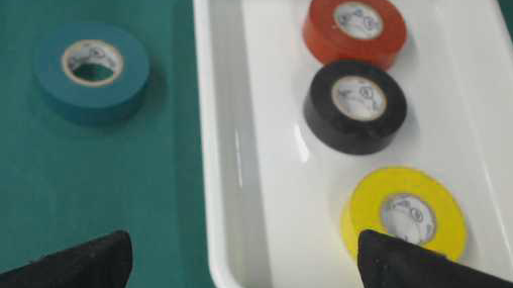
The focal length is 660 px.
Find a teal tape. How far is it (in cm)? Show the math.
Location: (87, 44)
Edges: (34, 73), (148, 73)
Span in the image = 148 − 34 = 114 px
True span ≈ 6.8 cm
Depth = focal length × true span / span in the image = 660 × 6.8 / 114 = 39.4 cm
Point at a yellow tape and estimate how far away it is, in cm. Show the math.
Location: (398, 201)
Edges: (343, 211), (463, 214)
Span in the image = √((463 − 343)² + (214 − 211)²) = 120 px
True span ≈ 7.5 cm
Depth = focal length × true span / span in the image = 660 × 7.5 / 120 = 41.2 cm
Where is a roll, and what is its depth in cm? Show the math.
Location: (355, 105)
Edges: (310, 86), (397, 129)
Span in the image = √((397 − 310)² + (129 − 86)²) = 97 px
True span ≈ 6.2 cm
Depth = focal length × true span / span in the image = 660 × 6.2 / 97 = 42.2 cm
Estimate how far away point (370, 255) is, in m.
0.14
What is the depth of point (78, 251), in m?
0.14
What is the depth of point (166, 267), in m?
0.37
